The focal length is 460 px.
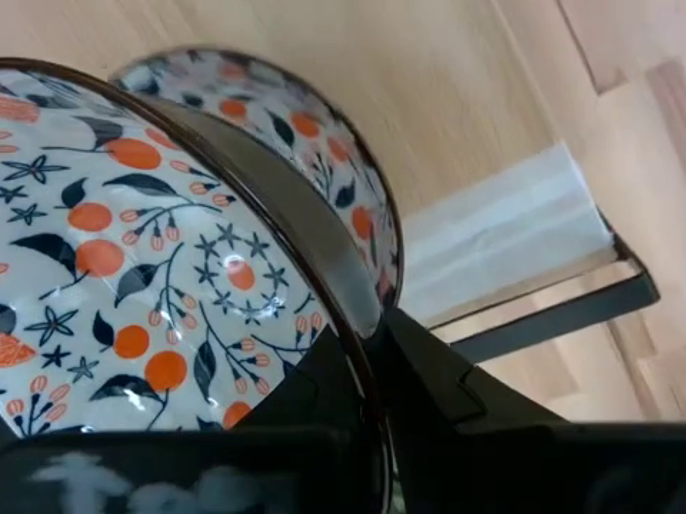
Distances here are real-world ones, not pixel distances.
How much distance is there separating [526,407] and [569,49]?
0.279 meters

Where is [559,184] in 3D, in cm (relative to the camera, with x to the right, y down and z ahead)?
(7.9, -2.6, 17.1)

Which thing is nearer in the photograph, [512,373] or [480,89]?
[480,89]

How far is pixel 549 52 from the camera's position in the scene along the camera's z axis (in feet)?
0.916

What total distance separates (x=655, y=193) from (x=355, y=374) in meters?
0.292

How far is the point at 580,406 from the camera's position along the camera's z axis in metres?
0.354

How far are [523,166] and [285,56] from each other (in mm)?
99

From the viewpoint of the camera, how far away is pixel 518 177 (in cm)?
17.4

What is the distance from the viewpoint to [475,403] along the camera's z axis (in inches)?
2.51

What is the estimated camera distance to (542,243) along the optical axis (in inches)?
7.13

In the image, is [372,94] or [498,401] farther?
[372,94]

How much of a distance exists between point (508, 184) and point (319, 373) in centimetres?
13.0

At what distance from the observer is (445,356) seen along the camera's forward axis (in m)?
0.080

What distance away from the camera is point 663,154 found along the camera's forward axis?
0.919 feet

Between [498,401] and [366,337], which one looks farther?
[366,337]

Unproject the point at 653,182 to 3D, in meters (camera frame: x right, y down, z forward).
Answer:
(0.191, -0.046, 0.287)

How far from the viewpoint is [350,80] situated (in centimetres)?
17.5

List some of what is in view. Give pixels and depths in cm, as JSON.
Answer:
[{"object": "dark metal bracket", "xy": [565, 316], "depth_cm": 15.7}]
